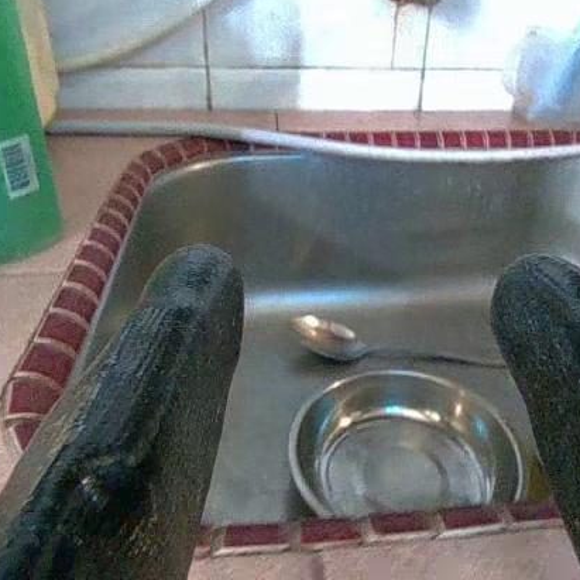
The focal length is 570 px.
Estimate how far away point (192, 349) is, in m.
0.074
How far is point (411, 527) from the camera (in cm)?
15.6
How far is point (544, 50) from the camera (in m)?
0.467
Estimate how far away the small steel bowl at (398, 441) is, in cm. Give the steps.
Actual size ~ 14.9 cm
Endpoints: (289, 450), (512, 433)
Size in the image = sqrt((512 - 289)**2 + (450 - 433)**2) = 224 px
Depth = focal length * actual size / size in the image = 570 * 14.9 / 224 = 37.9 cm
